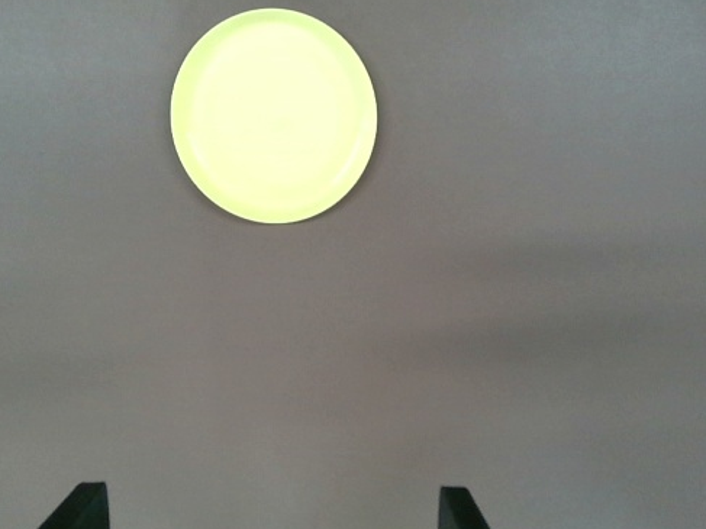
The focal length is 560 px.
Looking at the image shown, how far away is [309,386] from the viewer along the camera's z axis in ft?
1.93

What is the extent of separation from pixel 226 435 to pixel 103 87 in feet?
1.21

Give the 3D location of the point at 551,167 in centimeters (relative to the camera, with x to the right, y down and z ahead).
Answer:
(18.9, -9.2, 55.4)

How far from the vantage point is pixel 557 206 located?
0.56m

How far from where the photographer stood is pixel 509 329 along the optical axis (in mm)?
590

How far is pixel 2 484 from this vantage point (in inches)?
23.14

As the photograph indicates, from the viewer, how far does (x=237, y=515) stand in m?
0.62

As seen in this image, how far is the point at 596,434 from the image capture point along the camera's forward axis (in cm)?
62.8

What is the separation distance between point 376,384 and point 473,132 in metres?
0.27

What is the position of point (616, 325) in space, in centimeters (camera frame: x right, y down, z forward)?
(27.4, 6.4, 59.8)

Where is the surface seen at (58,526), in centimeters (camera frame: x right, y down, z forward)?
(-6.6, 5.9, 11.7)

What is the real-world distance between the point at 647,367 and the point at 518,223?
219mm

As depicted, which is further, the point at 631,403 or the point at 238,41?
the point at 631,403

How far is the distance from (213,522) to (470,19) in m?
0.59

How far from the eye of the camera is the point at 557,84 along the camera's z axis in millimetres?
537

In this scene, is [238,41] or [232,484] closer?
[238,41]

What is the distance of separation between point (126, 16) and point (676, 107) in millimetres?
509

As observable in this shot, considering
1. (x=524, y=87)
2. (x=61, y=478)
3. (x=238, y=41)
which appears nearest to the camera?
(x=238, y=41)

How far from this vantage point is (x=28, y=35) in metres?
0.49

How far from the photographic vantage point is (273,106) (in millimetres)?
516

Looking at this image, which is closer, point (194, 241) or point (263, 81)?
point (263, 81)

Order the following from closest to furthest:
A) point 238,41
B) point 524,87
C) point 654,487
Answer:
point 238,41, point 524,87, point 654,487

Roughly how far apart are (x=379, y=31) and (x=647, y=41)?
24.4cm
